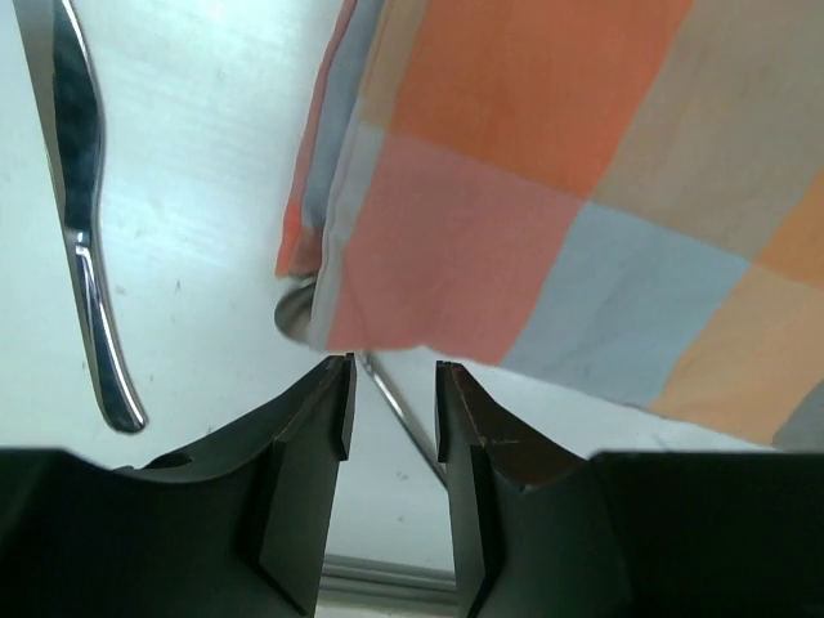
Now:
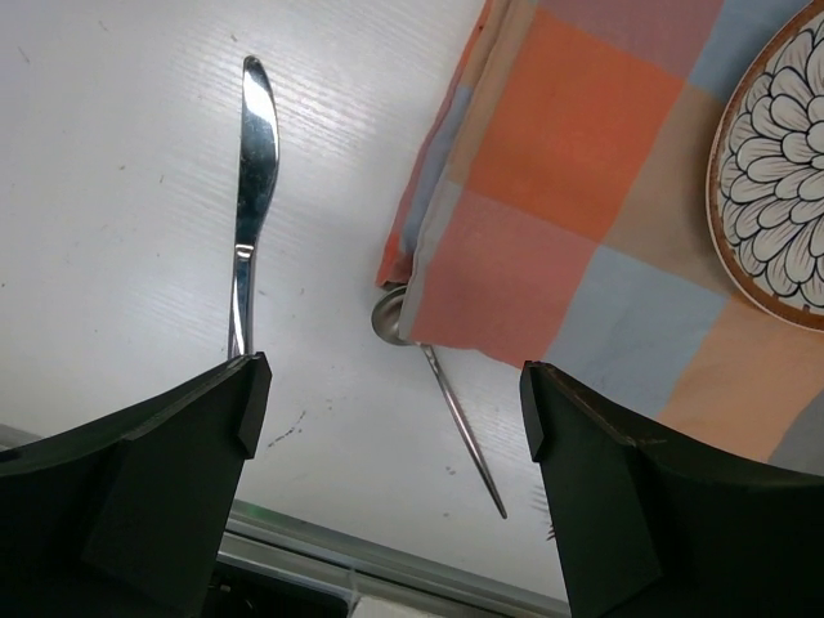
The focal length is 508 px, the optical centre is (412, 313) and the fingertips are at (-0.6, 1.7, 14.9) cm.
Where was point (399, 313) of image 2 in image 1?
[310, 314]
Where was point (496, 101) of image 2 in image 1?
out of view
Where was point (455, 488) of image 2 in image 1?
[407, 492]
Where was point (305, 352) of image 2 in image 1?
[198, 360]
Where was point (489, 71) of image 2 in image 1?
out of view
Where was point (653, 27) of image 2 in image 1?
out of view
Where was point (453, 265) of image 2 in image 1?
[383, 242]
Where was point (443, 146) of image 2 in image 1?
[352, 66]
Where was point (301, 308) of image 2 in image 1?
[181, 306]
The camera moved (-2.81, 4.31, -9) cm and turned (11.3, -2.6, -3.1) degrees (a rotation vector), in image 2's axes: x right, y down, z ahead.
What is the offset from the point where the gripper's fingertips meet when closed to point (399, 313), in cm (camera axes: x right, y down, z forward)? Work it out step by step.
Match in image 1: (310, 314)
Lens distortion: small
Corrected for the turn = (310, 314) rotated by (-11.3, 2.6, 3.1) degrees = (329, 410)
Disparity in y = 410 - 313 = 97 px
Pixels from centre = 410 - 313 = 97 px
Depth = (focal length * move down - pixels from centre * move ahead) / disparity = (508 * 4.31 - 97 * (-9)) / 97 = (2189.48 - (-873)) / 97 = 3062.48 / 97 = 31.6 cm
Right of the camera = (x - centre x) * depth / focal length = (399 - 412) * 31.6 / 508 = -0.8 cm
Down from the camera = (y - centre y) * depth / focal length = (313 - 313) * 31.6 / 508 = 0.0 cm
From the fingertips = (right, down, depth) - fingertips = (-0.8, 0.0, 31.6) - (-0.6, 1.7, 14.9) = (-0.2, -1.7, 16.7) cm
Is that point where the fingertips would close? no
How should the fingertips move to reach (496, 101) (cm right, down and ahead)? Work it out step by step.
Match in image 1: out of view, so can't triangulate
Depth: about 28.6 cm
Right of the camera: about 4.8 cm
Down from the camera: about -12.1 cm
From the fingertips = (right, down, depth) - fingertips = (4.8, -12.1, 28.6) - (-0.6, 1.7, 14.9) = (5.4, -13.8, 13.7) cm
Is that point where the fingertips would close? no
